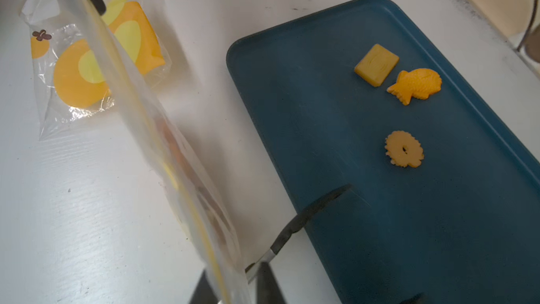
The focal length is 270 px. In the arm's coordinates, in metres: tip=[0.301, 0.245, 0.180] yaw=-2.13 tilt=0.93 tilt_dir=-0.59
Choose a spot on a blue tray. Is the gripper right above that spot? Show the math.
Blue tray: at (467, 230)
Spot straight below the gripper: (234, 281)
Error right in the picture: about 0.242 m
Error up in the picture: about 0.041 m
Picture right, in the arm's axes = (cos(yaw), sin(yaw)) = (cos(-2.13), sin(-2.13)) = (-0.531, -0.848)
Picture up, in the arm's axes = (-sin(yaw), cos(yaw)) = (0.848, -0.531)
Move = error right * picture right + error up * picture up = 0.242 * (-0.531, -0.848) + 0.041 * (0.848, -0.531) = (-0.094, -0.227) m
Goal = tip + move = (0.301, 0.245) + (-0.094, -0.227) = (0.207, 0.018) m
Distance to move = sqrt((-0.094)^2 + (-0.227)^2) = 0.246 m
Lined up (within 0.02 m)? 0.246 >= 0.02, so no
